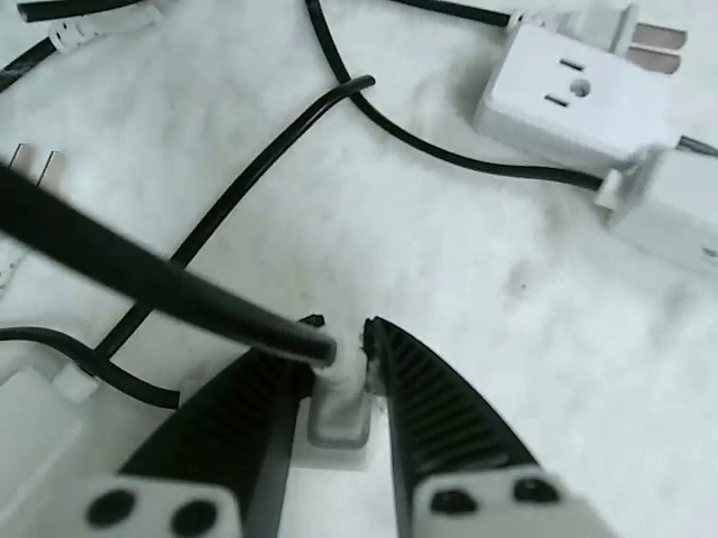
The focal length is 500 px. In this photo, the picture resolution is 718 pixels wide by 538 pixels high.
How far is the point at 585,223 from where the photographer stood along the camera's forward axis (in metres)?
0.146

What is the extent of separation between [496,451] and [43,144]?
0.525 feet

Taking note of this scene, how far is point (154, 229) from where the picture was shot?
154 millimetres

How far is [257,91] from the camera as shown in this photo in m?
0.157

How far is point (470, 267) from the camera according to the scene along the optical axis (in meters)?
0.146

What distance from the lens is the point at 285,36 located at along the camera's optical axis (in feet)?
0.523

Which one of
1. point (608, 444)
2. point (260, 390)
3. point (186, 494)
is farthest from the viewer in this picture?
point (608, 444)

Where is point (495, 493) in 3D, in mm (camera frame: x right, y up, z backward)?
(19, -34, -77)

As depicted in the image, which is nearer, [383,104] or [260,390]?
[260,390]

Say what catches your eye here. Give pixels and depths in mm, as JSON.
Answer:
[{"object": "white outlet socket", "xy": [568, 95], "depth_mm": 135}, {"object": "small white plug", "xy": [338, 409], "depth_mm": 120}]

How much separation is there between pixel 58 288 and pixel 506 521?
0.142 metres

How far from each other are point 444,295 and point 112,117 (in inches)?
4.60

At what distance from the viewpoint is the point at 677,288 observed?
0.467 feet

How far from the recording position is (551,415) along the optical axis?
0.458 feet

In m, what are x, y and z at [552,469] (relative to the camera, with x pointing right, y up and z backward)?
(0.050, -0.054, -0.138)

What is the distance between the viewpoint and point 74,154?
158 mm

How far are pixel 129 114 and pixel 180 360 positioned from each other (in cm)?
7.8

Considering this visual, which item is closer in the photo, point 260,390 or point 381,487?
point 260,390
